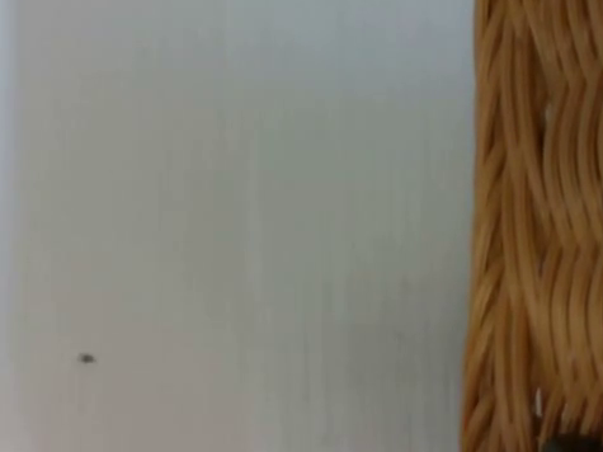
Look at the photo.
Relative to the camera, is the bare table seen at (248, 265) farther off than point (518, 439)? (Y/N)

Y

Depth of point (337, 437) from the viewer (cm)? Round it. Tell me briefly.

In this image, the depth of point (337, 437) is roughly 18 centimetres.

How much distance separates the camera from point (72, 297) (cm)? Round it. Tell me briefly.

In camera coordinates, point (72, 297) has a depth of 18 centimetres.

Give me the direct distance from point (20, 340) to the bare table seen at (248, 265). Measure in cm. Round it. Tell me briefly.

The 3D distance between point (20, 340) and the bare table seen at (248, 265) comes to 5 centimetres.

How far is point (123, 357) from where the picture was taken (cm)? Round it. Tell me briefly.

From the lens, point (123, 357) is about 18 centimetres away.

